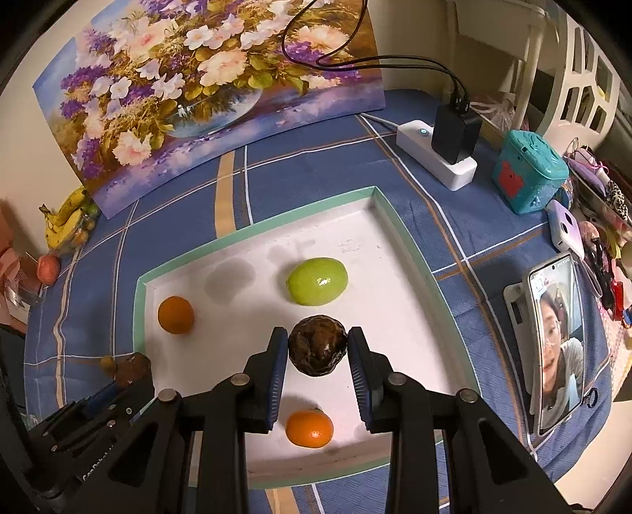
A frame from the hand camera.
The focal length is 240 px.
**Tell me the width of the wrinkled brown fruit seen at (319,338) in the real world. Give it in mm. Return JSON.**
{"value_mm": 27}

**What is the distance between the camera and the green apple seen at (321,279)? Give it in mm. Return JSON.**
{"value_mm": 188}

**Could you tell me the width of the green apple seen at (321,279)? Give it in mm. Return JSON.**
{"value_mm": 49}

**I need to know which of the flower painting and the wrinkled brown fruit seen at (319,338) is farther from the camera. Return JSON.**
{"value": "flower painting"}

